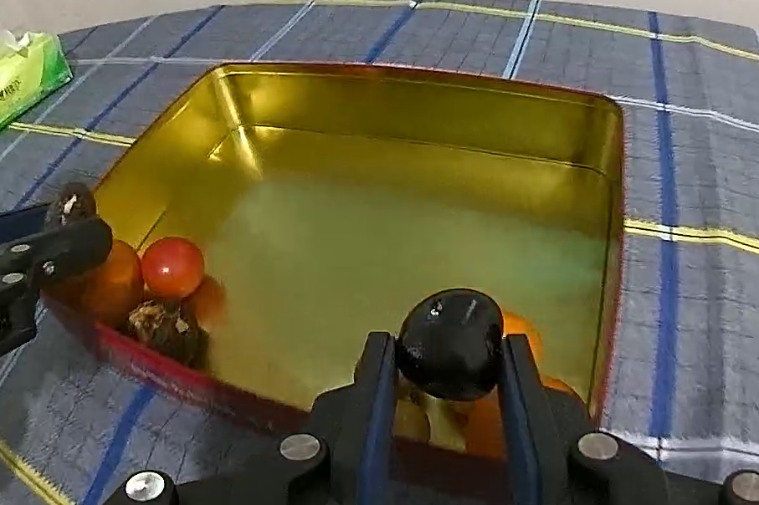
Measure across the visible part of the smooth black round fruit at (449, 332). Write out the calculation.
Actual size: about 2.6 cm
Edge pixels: (449, 289), (449, 400)
Apparent size = 400 - 289 = 111 px
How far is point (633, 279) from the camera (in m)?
0.219
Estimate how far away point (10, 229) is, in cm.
15.4
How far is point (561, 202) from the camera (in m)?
0.252
